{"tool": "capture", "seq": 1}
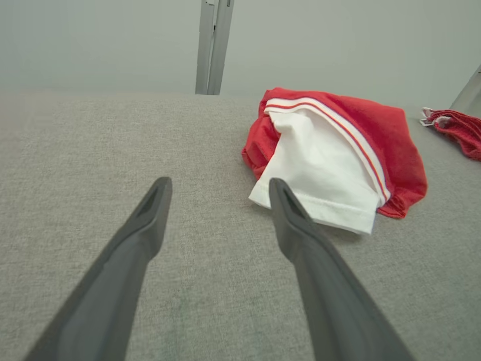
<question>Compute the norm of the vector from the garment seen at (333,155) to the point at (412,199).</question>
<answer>9.7 cm</answer>
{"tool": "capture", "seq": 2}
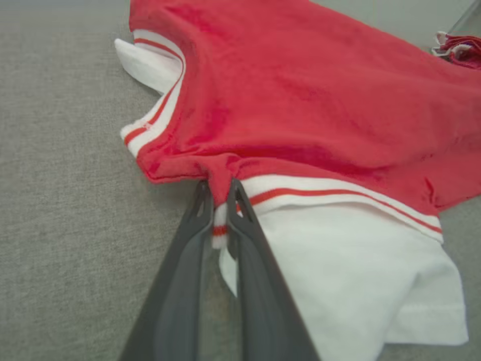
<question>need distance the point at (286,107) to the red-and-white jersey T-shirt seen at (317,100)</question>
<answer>2.4 cm</answer>
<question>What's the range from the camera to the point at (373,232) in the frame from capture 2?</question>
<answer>12.7 cm</answer>
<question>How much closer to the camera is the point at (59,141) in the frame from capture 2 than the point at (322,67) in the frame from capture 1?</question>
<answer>63.2 cm</answer>
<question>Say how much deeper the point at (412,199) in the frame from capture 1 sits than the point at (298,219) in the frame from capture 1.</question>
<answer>16.8 cm</answer>
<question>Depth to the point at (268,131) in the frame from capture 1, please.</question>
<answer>22.9 cm</answer>
